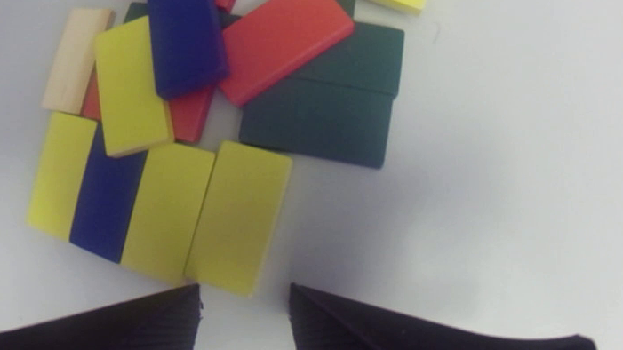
How far away does pixel (459, 153) sit from the point where this was shot? Answer in centimeters. Format: JSON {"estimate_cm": 11.6}
Distance of pixel (78, 93) from the lens? Answer in centimeters. Format: JSON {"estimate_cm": 12.0}
How far is the yellow brick seen at (239, 218) from me, looking through this camera? Answer in centimeters. Format: JSON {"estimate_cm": 11.3}
How far does the camera sit from pixel (163, 64)? Answer in centimeters. Format: JSON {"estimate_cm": 10.7}
